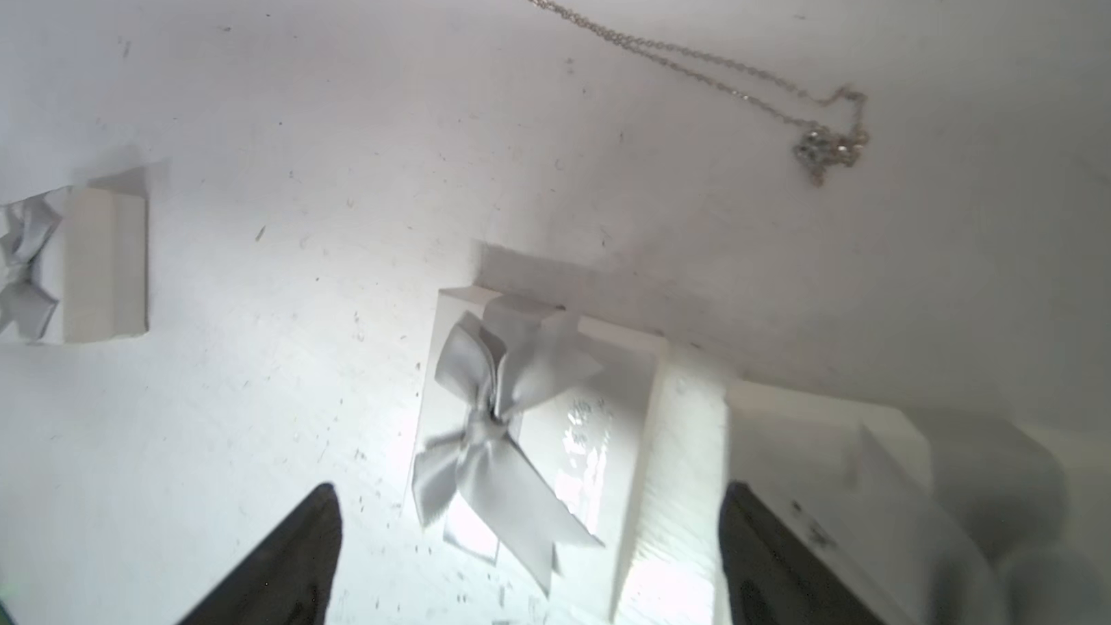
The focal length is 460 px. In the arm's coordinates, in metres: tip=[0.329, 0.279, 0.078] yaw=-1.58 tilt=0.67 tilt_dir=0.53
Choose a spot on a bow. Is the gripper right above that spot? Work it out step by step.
Bow: at (18, 272)
Where the gripper would land: (588, 444)
Offset right in the picture ≈ -0.282 m
Offset up in the picture ≈ 0.049 m
Picture right, in the arm's axes = (cos(yaw), sin(yaw)) = (cos(-1.58), sin(-1.58)) = (-0.009, -1.000)
Picture up, in the arm's axes = (-sin(yaw), cos(yaw)) = (1.000, -0.009)
Move = offset right * picture right + offset up * picture up = -0.282 * (-0.009, -1.000) + 0.049 * (1.000, -0.009) = (0.052, 0.282) m
New position = tip + move = (0.329, 0.279) + (0.052, 0.282) = (0.381, 0.561) m
Length of the move = sqrt(0.052^2 + 0.282^2) = 0.287 m
Lined up (within 0.02 m)? 0.287 >= 0.02, so no
